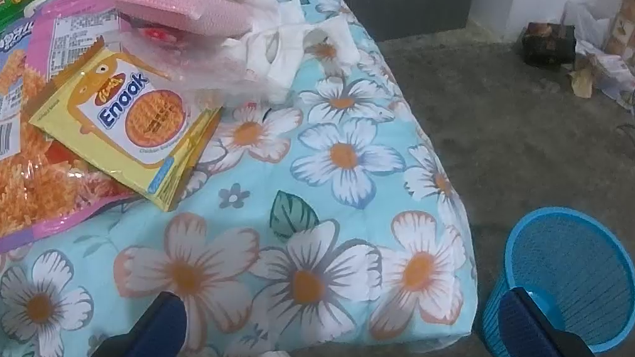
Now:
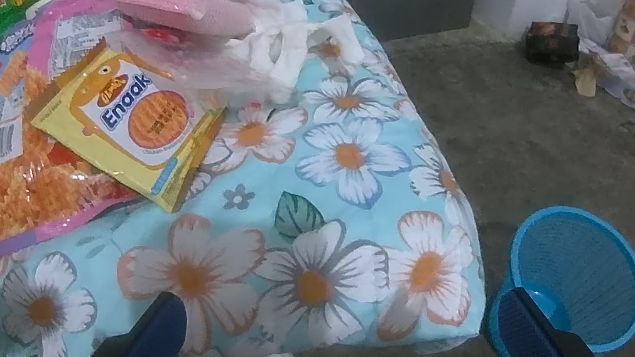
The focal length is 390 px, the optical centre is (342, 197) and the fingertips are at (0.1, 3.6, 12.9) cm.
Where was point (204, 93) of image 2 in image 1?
[201, 93]
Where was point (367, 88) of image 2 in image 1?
[362, 89]
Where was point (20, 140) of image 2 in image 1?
[18, 139]
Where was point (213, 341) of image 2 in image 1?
[209, 338]
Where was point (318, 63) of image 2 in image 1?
[314, 63]
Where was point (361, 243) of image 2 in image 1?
[355, 242]
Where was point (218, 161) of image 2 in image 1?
[214, 160]
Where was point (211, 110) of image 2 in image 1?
[207, 109]
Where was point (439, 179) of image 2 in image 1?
[433, 179]
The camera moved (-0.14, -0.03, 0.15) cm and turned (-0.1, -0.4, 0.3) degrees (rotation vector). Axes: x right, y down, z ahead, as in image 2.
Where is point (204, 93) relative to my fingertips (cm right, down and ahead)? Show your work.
In image 1: (201, 93)
Lens distortion: too large to triangulate
Estimated depth ≈ 20.7 cm
Right of the camera ≈ -7.9 cm
Down from the camera ≈ -5.9 cm
From the fingertips = (right, down, depth) - fingertips = (-7.9, -5.9, 20.7) - (0.1, 3.6, 12.9) = (-8.0, -9.5, 7.8) cm
Between the fingers? no
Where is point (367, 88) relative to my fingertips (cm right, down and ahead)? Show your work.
In image 1: (362, 89)
Lens distortion: small
With the camera's turn undone = (362, 89) rotated by (0.1, 0.4, -0.3) degrees = (364, 88)
Parallax in x = 364 - 367 = -3 px, too small to triangulate
Estimated depth ≈ 25.5 cm
Right of the camera ≈ 1.6 cm
Down from the camera ≈ -7.3 cm
From the fingertips = (right, down, depth) - fingertips = (1.6, -7.3, 25.5) - (0.1, 3.6, 12.9) = (1.5, -10.9, 12.6) cm
Between the fingers? no
